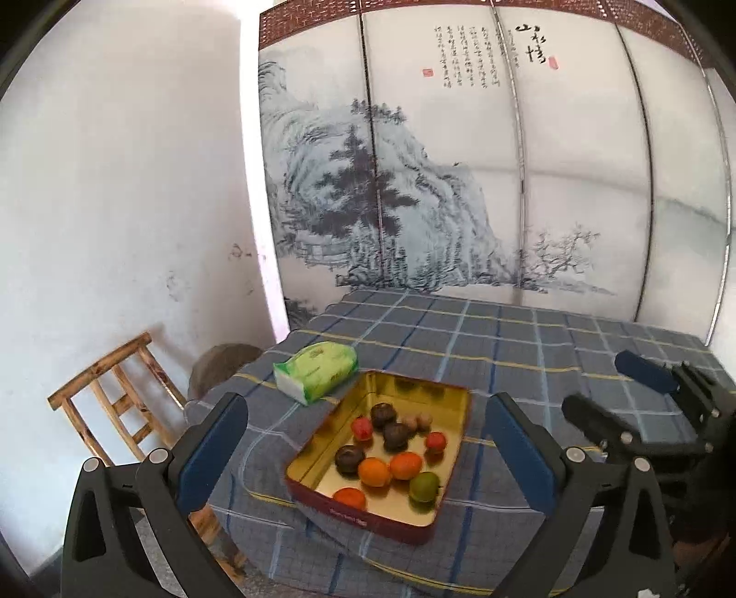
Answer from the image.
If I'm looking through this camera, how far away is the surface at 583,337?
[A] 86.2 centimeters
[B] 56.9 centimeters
B
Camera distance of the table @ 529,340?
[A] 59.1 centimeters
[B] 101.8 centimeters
A
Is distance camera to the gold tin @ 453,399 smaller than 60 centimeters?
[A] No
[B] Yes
B
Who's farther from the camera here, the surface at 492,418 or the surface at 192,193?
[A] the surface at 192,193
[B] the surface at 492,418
A
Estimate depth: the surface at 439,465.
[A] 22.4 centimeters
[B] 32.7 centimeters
B
